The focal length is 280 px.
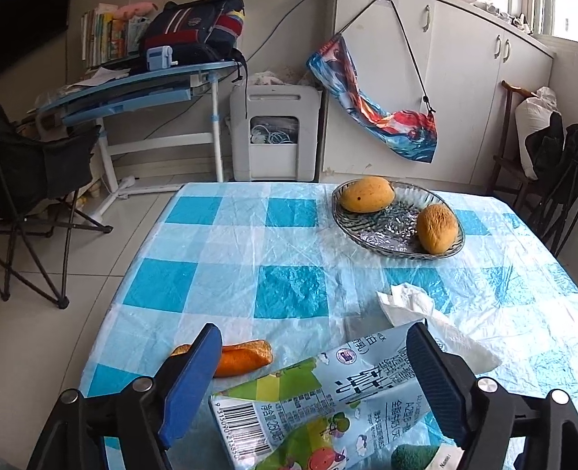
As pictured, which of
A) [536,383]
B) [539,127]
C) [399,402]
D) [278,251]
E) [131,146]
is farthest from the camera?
[131,146]

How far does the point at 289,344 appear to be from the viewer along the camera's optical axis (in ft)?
0.58

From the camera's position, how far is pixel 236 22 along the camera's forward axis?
74.5 centimetres

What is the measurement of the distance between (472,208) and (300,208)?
24.0 centimetres

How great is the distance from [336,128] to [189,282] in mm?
1020

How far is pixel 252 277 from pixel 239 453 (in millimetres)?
150

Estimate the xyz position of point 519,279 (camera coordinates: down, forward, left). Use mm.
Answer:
(43, 221, -240)

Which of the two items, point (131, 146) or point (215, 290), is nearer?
point (215, 290)

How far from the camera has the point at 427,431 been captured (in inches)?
4.77

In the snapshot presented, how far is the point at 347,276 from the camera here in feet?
0.75

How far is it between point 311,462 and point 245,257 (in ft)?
0.59

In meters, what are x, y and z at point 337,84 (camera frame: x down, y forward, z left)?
(-0.561, 0.931, -0.168)

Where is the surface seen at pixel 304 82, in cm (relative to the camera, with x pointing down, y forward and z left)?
(-61.0, 101.4, -4.9)

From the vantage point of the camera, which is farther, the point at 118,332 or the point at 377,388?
the point at 118,332

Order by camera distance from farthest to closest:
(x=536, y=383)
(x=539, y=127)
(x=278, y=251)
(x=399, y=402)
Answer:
1. (x=539, y=127)
2. (x=278, y=251)
3. (x=536, y=383)
4. (x=399, y=402)

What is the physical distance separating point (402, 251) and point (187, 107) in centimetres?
125.3

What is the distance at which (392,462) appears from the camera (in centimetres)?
10.2

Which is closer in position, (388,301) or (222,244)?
(388,301)

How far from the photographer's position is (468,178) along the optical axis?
1202 millimetres

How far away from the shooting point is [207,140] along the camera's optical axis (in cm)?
111.7

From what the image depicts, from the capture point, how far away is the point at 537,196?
0.93m

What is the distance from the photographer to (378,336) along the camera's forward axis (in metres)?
0.14

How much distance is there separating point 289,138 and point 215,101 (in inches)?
13.44
